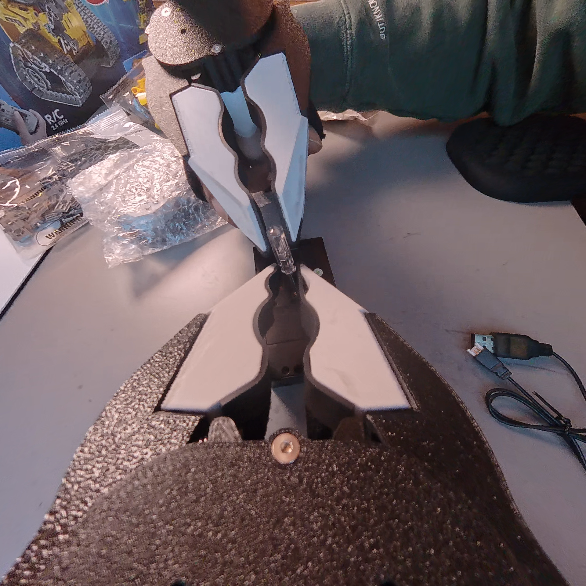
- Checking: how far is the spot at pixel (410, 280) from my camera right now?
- 8.0 in
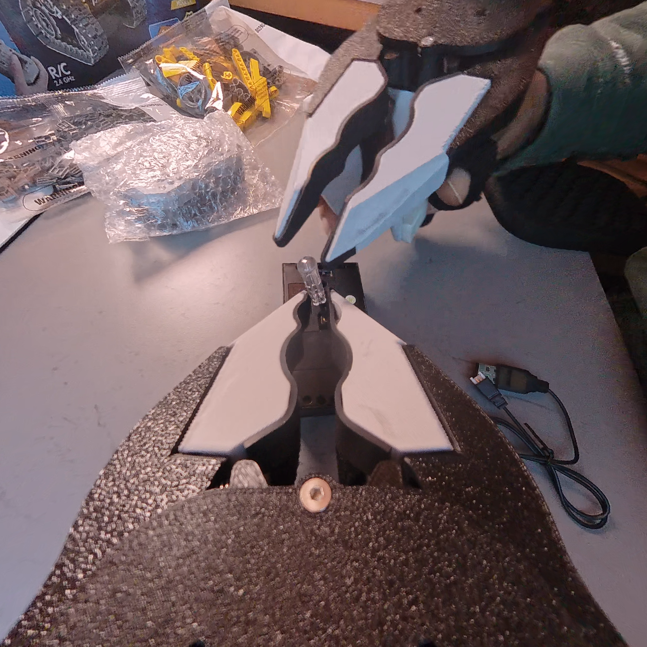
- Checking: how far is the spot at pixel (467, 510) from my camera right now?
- 2.1 in
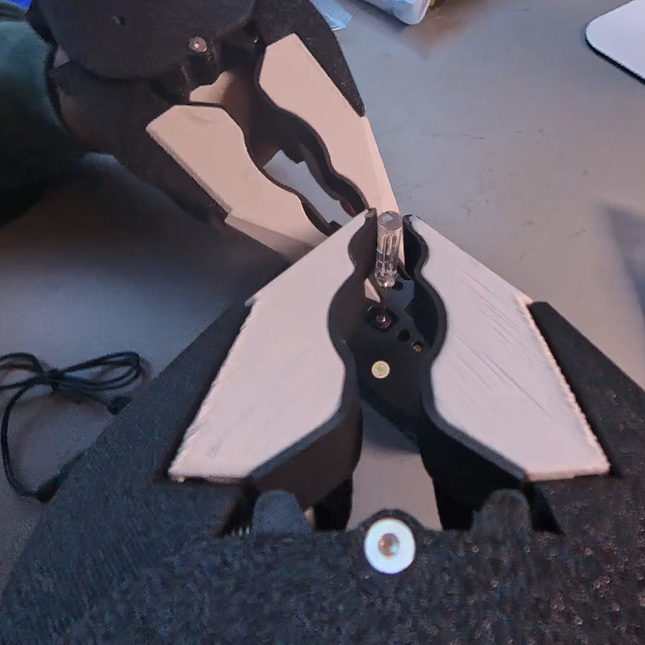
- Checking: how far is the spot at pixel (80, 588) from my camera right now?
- 2.4 in
